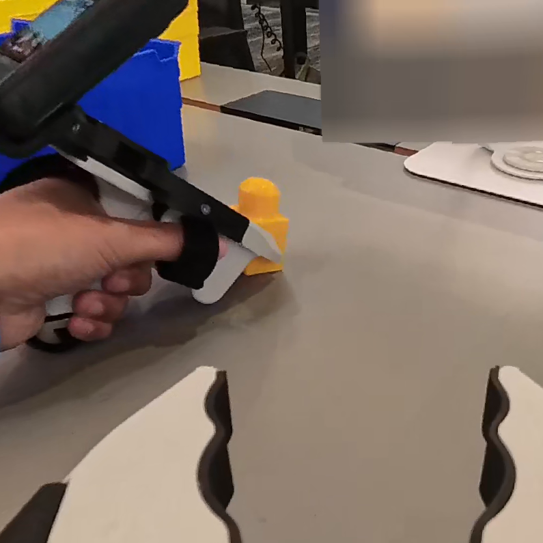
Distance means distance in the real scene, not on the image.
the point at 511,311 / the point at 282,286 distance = 6.2 inches.
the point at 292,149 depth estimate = 25.3 inches.
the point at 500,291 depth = 14.6 inches.
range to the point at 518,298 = 14.2 inches.
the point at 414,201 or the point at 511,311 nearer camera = The point at 511,311.
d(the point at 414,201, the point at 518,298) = 6.8 inches.
